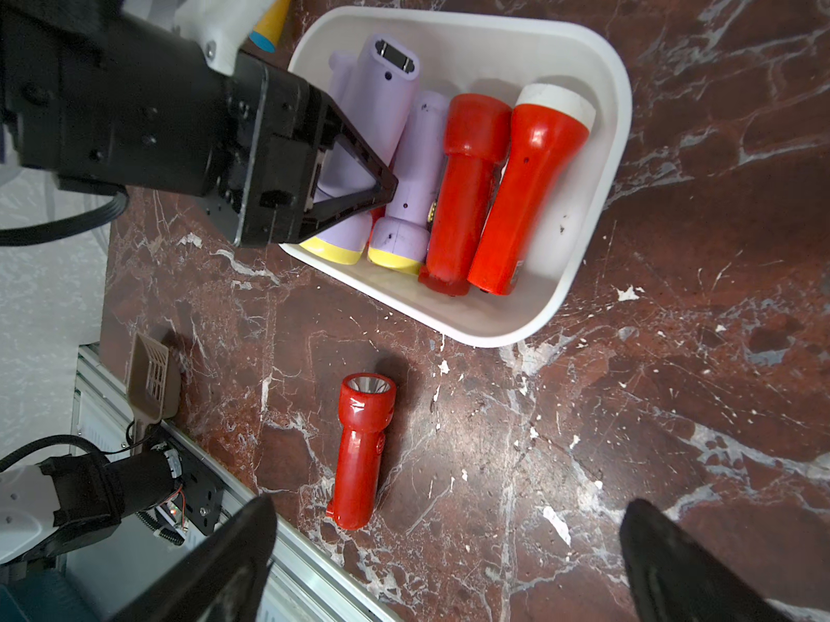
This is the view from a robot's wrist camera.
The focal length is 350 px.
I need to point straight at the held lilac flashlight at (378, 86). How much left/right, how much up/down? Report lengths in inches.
left 1.6 and up 4.2
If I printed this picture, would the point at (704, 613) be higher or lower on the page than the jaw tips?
lower
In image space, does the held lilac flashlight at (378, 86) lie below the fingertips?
no
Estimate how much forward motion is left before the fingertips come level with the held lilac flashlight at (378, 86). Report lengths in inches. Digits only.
6.7
